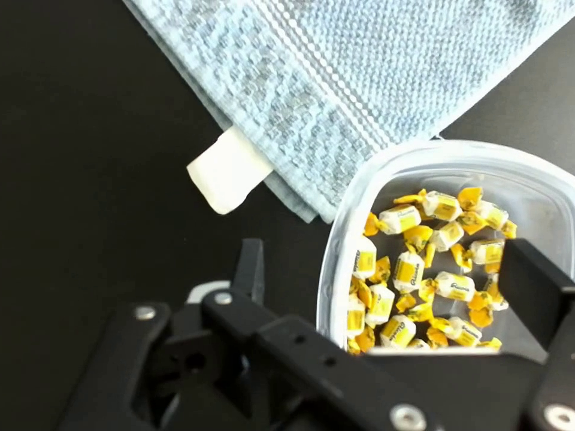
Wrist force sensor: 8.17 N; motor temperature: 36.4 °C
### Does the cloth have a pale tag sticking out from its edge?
Yes, a pale tag sticks out from the edge of the cloth.

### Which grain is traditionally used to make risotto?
Rice

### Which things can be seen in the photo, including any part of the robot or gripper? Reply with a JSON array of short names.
["folded cloth", "plastic container", "wrapped sweets", "black gripper", "dark surface"]

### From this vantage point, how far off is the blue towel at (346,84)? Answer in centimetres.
26.5

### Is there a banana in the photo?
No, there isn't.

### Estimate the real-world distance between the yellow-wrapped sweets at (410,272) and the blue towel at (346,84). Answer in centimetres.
12.3

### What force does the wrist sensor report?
The wrist sensor reports a force of 8.17 N.

